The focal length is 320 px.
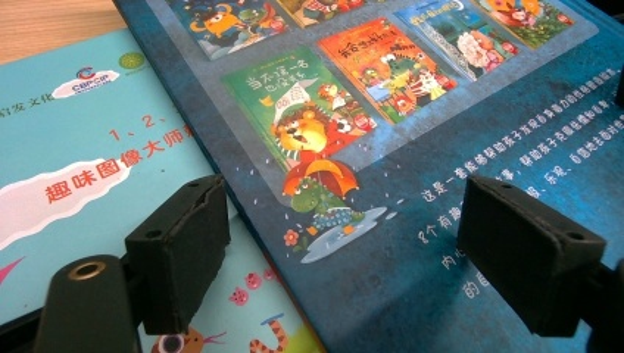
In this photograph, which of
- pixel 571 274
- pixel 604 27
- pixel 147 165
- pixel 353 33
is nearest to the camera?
pixel 571 274

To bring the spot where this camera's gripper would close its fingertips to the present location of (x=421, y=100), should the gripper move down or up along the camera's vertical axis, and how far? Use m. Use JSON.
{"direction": "up", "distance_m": 0.037}

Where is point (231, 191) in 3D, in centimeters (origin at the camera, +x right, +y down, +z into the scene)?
(-2.4, 0.4, 9.5)

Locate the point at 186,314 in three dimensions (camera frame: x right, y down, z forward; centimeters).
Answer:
(-2.7, 2.9, 6.7)

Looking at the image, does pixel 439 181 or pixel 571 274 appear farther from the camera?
pixel 439 181

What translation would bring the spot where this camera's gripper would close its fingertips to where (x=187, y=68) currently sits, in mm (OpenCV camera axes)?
(-56, -47, 3)

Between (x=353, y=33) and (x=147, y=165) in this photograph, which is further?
(x=353, y=33)

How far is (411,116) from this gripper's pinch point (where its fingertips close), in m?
0.039

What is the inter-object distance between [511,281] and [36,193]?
0.458 feet

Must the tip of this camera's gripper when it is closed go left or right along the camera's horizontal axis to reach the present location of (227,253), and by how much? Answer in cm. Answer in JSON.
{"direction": "left", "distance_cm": 3.6}

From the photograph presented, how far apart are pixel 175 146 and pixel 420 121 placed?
8.9 cm

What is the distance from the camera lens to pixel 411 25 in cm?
14.9

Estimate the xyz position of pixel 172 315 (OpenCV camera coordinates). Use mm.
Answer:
(-28, 28, 63)

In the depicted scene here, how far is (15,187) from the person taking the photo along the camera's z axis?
0.338 ft

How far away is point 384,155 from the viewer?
105mm

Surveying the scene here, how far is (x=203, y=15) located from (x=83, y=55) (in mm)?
53

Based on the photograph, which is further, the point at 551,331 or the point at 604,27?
the point at 604,27

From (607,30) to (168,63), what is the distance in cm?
21.4

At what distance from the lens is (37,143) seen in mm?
111

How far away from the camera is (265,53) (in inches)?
4.95

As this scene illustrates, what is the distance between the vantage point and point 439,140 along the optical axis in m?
0.111

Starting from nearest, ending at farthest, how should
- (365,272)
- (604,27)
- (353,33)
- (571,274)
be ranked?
(571,274), (365,272), (353,33), (604,27)

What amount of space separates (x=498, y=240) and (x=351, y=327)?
0.042 m

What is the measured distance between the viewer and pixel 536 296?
0.065 metres

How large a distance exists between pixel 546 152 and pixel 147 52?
156 mm

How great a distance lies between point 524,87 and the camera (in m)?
0.134

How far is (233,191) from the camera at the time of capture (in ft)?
0.312
